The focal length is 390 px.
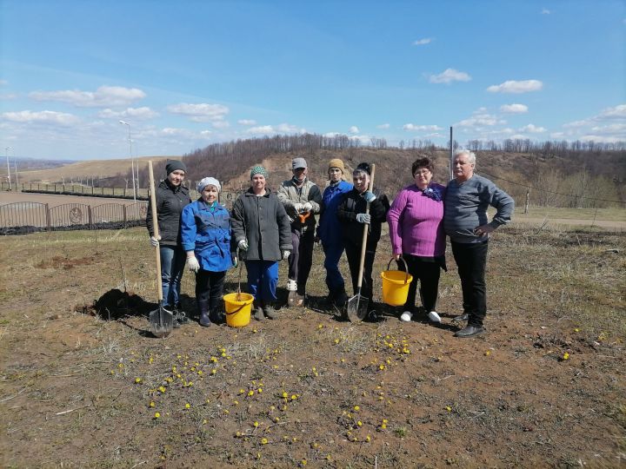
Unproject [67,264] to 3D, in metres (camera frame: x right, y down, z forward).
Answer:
(-5.48, 0.67, 8.77)

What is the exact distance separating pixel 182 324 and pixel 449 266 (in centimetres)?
624

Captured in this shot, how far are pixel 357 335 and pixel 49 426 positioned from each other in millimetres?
2983

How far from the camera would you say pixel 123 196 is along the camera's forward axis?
139 feet

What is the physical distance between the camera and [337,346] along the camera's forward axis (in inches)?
170

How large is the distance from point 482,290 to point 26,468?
4.30m

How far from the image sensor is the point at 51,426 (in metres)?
3.03

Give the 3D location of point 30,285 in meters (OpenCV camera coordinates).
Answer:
(-5.07, 0.91, 7.06)

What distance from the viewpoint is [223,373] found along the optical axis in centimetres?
379

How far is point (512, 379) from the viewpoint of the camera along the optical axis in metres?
3.64

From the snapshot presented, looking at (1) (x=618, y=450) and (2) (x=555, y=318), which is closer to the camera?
(1) (x=618, y=450)

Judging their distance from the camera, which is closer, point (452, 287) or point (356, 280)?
point (356, 280)

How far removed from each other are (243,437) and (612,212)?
3606 cm

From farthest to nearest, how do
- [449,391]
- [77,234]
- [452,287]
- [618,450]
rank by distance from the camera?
1. [77,234]
2. [452,287]
3. [449,391]
4. [618,450]

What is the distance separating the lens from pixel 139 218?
26000 mm

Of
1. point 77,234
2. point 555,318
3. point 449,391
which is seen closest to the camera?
point 449,391

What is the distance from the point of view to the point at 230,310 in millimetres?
4809

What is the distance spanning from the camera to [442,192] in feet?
14.8

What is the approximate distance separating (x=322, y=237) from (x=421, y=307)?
1760 millimetres

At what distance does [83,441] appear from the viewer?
2865 mm

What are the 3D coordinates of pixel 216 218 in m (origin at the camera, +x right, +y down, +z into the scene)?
(-1.14, -0.19, 4.68)

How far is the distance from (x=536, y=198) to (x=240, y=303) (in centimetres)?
5807

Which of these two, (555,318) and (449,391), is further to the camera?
(555,318)
